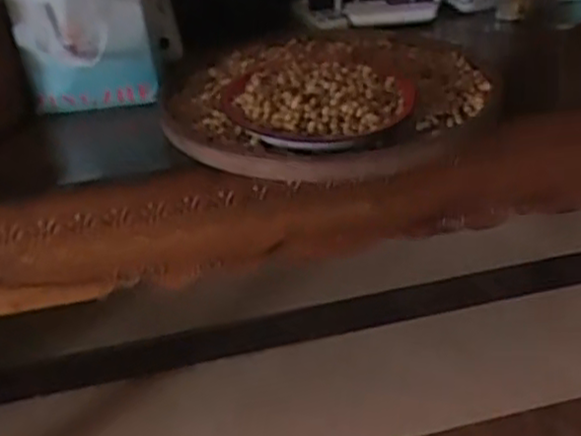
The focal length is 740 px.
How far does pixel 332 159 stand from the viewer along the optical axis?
1105 mm

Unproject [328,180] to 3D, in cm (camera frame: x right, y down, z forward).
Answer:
(6.0, -5.9, 114.4)

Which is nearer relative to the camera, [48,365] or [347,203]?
[347,203]

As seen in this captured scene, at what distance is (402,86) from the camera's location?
1.306m

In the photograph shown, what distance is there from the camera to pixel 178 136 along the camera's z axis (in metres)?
1.186

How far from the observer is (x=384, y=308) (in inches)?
93.67

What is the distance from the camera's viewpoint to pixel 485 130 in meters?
1.208

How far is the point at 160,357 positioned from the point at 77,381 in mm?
245

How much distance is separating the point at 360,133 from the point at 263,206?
20.8cm

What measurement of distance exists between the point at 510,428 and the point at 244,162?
3.443ft

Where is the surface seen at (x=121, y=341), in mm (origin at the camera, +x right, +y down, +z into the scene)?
(-484, 356, 2152)

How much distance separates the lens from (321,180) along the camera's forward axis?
3.743 feet

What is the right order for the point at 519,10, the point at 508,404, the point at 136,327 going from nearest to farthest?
the point at 519,10
the point at 136,327
the point at 508,404

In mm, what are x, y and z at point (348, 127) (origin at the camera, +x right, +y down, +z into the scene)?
(93, -144, 1173)

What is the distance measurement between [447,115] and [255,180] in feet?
1.188

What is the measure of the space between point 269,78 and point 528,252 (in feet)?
4.861

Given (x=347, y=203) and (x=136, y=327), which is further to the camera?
(x=136, y=327)

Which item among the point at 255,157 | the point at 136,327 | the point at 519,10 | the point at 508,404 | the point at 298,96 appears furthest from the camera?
the point at 508,404

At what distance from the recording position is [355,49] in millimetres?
1586

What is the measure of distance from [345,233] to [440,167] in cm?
22.9

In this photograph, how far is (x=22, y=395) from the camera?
85.07 inches

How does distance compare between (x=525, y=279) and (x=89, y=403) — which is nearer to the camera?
(x=89, y=403)

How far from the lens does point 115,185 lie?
3.916ft
